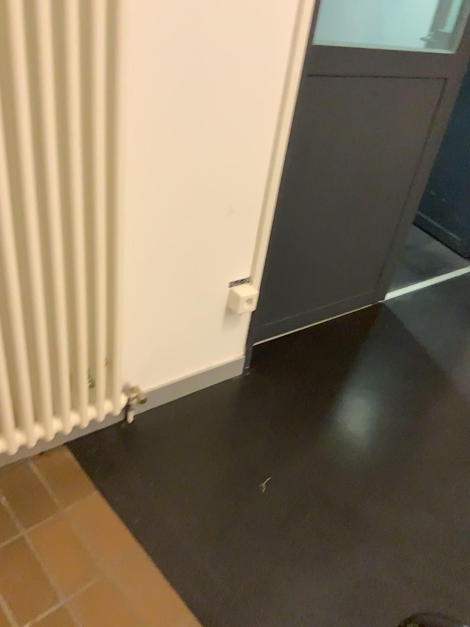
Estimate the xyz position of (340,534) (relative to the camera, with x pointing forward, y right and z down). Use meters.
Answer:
(1.38, 0.27, 0.58)

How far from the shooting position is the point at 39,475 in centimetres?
140

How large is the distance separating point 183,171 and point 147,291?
34 cm

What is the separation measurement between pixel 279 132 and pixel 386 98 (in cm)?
56

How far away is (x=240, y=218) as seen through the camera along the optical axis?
1.47 meters

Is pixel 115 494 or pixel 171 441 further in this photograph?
pixel 171 441

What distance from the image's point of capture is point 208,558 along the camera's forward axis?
1.27 metres

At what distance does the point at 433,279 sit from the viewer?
8.75 feet

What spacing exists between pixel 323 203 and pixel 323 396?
0.67 metres

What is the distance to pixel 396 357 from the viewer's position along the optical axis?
208cm

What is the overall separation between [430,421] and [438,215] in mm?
1711

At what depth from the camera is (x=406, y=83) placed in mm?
1739

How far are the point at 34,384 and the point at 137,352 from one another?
34 cm

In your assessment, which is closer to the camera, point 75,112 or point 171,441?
point 75,112

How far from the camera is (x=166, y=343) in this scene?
1.57 m

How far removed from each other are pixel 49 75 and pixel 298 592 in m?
1.21

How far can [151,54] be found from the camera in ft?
3.53

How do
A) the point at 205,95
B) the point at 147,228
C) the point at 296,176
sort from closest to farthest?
the point at 205,95, the point at 147,228, the point at 296,176

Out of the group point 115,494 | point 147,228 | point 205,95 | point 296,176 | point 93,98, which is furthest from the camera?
point 296,176

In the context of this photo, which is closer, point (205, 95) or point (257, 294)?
point (205, 95)

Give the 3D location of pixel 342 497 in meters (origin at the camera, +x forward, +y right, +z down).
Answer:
(1.48, 0.30, 0.52)

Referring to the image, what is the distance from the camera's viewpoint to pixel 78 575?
1.19 metres

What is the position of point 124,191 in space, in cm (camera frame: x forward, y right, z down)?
(118, -25, -27)
